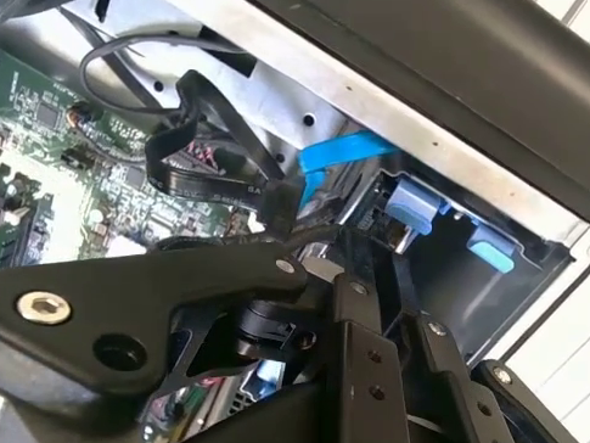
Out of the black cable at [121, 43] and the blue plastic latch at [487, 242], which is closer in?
blue plastic latch
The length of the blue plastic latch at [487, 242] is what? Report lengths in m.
0.016
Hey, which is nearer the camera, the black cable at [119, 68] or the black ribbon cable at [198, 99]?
black ribbon cable
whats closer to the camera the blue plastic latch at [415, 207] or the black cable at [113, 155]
blue plastic latch
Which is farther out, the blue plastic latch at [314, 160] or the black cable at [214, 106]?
black cable
